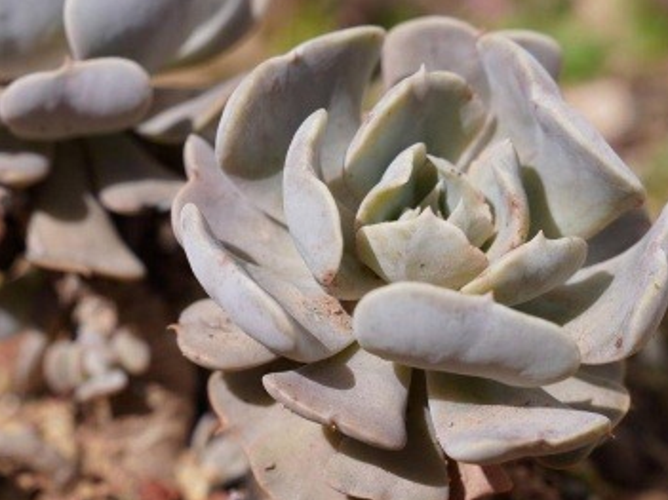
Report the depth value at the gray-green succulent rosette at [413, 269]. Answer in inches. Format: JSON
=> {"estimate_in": 9.3}
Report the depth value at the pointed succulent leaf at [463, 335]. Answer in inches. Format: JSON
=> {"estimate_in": 8.7}
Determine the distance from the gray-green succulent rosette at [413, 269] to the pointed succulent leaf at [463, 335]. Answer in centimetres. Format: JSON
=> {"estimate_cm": 1.9}
